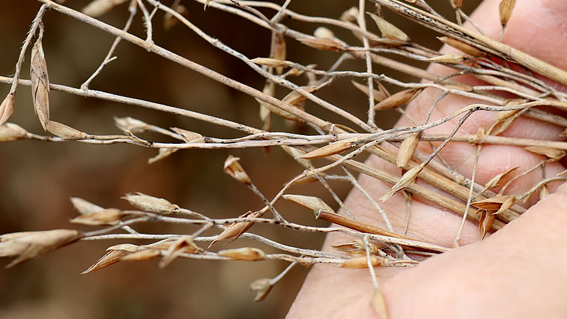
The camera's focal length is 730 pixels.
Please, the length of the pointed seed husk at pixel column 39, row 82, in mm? close to 18 mm
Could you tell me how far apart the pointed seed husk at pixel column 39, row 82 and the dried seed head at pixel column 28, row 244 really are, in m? About 0.028 m apart.
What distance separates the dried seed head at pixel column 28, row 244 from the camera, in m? Approximately 0.114 m.
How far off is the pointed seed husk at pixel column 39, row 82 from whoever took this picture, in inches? 5.0 in or so.
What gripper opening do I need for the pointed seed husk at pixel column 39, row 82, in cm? About 0.3 cm.
